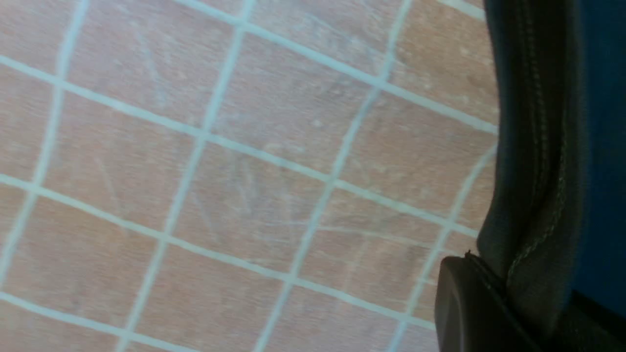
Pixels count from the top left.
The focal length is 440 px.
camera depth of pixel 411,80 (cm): 15.6
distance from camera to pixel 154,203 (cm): 15.5
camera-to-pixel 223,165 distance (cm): 15.5
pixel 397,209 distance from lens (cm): 16.3
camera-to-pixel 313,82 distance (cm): 15.3
